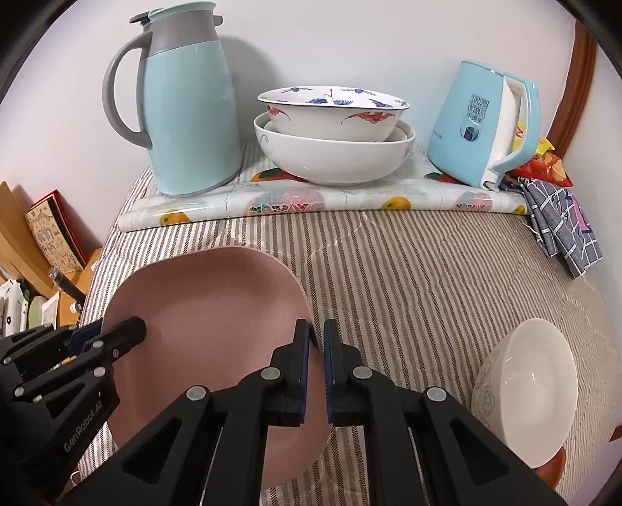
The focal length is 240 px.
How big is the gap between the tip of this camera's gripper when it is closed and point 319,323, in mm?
59

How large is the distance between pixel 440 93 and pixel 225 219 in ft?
1.369

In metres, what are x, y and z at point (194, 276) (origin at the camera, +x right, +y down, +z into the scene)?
(-0.082, 0.008, 0.148)

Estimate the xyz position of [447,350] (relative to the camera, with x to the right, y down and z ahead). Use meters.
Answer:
(0.114, 0.074, 0.175)

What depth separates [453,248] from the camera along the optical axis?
0.242m

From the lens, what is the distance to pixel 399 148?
210 mm

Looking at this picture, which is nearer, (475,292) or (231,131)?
(475,292)

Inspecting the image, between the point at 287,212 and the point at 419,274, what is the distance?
152 millimetres

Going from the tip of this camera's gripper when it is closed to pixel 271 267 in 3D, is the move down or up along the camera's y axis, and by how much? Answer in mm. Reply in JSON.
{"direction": "up", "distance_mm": 35}

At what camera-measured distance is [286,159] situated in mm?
224

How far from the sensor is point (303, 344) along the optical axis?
9.3cm

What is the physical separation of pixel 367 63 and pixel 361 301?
350 millimetres

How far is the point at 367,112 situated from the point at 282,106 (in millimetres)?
81

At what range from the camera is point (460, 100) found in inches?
9.44

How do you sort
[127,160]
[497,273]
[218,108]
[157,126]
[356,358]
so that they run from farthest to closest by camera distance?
1. [127,160]
2. [497,273]
3. [218,108]
4. [157,126]
5. [356,358]

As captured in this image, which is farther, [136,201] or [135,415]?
[136,201]

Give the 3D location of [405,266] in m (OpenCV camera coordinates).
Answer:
(0.088, 0.002, 0.223)

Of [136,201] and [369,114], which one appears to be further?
[136,201]

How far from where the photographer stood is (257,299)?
0.494 feet

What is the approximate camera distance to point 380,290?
208 mm

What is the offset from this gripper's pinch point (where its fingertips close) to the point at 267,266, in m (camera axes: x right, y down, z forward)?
(-0.031, -0.036, 0.014)

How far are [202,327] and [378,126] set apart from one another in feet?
0.770

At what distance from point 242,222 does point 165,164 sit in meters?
0.124

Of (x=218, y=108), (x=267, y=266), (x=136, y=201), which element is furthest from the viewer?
(x=136, y=201)

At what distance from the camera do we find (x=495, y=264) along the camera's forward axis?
0.234 meters

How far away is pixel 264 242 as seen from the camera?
0.754 ft

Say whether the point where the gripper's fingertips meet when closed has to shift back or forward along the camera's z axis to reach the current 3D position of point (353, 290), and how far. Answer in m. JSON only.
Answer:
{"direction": "forward", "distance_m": 0.076}
